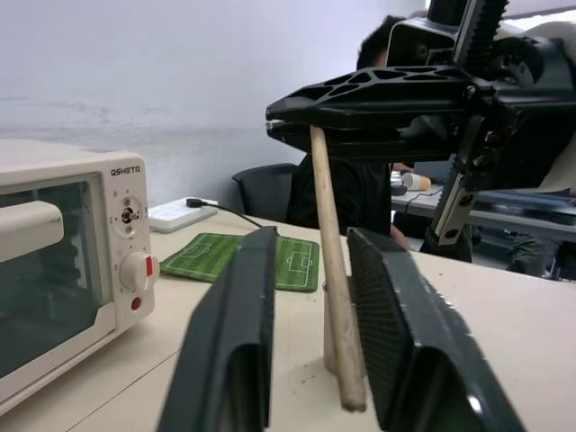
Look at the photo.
what is distance of the spot at (263, 245) to the camera
I need it in cm. Reply in plain English.
Answer: The range from the camera to the spot at (263, 245) is 8.2 cm.
what is distance of the spot at (311, 366) to the camera
I need it in cm. Reply in plain English.
Answer: The range from the camera to the spot at (311, 366) is 34.9 cm.
what is distance of the spot at (309, 364) to the camera
I need it in cm. Reply in plain English.
Answer: The range from the camera to the spot at (309, 364) is 35.2 cm.
what is distance of the spot at (378, 292) to the camera
I need it in cm. Reply in plain English.
Answer: The range from the camera to the spot at (378, 292) is 7.3 cm.
what is distance of the spot at (66, 185) to the camera
I need it in cm. Reply in plain English.
Answer: The range from the camera to the spot at (66, 185) is 26.6 cm.
what is distance of the spot at (135, 256) to the camera
I need it in cm. Reply in plain English.
Answer: The range from the camera to the spot at (135, 256) is 32.2 cm.
what is distance of the spot at (541, 56) to the camera
I need it in cm. Reply in plain English.
Answer: The image puts the spot at (541, 56) at a depth of 11.6 cm.
What's the straight distance from the spot at (135, 256) over to the spot at (309, 364)? I need it in cm. Reply in plain English.
Answer: The spot at (135, 256) and the spot at (309, 364) are 19.8 cm apart.
